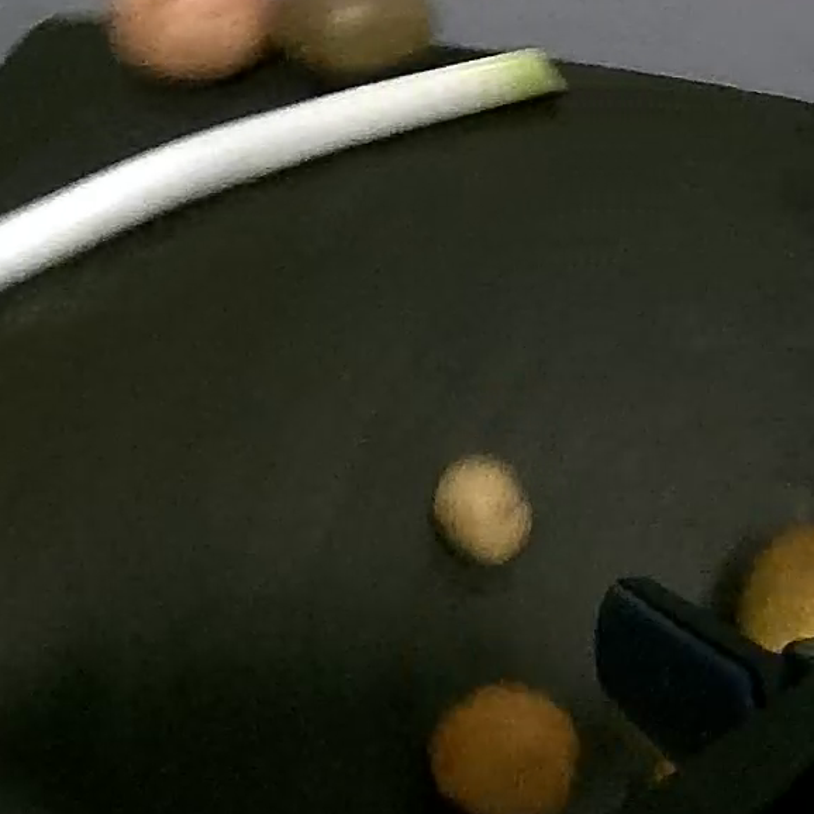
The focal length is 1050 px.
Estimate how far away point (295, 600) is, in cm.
29.6
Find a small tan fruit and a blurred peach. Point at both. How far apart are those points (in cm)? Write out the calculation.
Small tan fruit: at (480, 510), depth ≈ 29.0 cm
Blurred peach: at (189, 10), depth ≈ 41.5 cm
Gap in the image plane ≈ 20.4 cm
Depth gap = 41.5 - 29.0 = 12.5 cm
Distance = √(gap in the image plane² + depth gap²) = √(20.4² + 12.5²) = 23.9 cm
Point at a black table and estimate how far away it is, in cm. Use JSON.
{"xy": [257, 372], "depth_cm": 35.3}
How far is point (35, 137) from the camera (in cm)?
45.3
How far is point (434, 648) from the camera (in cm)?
28.1
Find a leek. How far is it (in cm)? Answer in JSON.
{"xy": [257, 171], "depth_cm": 40.1}
